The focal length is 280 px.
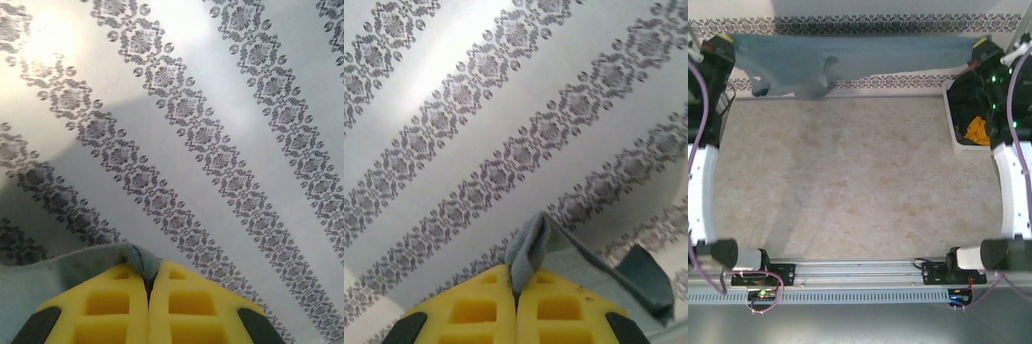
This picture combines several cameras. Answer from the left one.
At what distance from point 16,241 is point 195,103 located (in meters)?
0.409

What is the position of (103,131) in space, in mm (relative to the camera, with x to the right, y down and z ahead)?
(-110, -65, 445)

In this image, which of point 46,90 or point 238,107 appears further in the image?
point 238,107

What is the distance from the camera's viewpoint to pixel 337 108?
19.95 inches

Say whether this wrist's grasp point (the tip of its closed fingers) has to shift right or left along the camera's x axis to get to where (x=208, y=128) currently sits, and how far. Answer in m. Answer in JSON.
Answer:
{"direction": "right", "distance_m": 0.068}

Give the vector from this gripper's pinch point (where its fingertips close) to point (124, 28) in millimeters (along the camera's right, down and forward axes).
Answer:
(-58, -235, 294)

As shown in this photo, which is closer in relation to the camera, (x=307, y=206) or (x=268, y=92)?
(x=268, y=92)

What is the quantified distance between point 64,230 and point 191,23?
408 mm

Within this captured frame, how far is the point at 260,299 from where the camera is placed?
0.695 meters

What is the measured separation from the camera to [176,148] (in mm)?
482

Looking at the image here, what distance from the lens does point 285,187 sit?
562mm

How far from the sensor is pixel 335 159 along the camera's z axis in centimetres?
55.4

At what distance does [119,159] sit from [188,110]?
5.46 inches

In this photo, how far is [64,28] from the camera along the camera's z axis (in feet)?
1.217

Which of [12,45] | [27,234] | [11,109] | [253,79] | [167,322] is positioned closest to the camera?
[167,322]

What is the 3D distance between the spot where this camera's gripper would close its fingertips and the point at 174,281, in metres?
0.019

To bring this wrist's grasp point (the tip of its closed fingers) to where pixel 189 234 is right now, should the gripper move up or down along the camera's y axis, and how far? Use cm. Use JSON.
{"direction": "down", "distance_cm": 8.9}

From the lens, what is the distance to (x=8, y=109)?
40.2cm

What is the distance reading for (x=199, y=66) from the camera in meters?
0.431

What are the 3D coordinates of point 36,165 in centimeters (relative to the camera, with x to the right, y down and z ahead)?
(-22.4, -1.1, 44.8)

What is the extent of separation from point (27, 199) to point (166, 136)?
266mm

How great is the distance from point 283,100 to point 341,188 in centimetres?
24.1

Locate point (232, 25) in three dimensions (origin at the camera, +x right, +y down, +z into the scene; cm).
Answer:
(8.7, -21.1, 41.4)

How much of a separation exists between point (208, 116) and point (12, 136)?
31.3 centimetres

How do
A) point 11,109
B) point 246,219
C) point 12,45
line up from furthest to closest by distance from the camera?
point 246,219
point 11,109
point 12,45

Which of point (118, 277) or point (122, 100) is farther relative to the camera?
point (122, 100)

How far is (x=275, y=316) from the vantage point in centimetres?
73.4
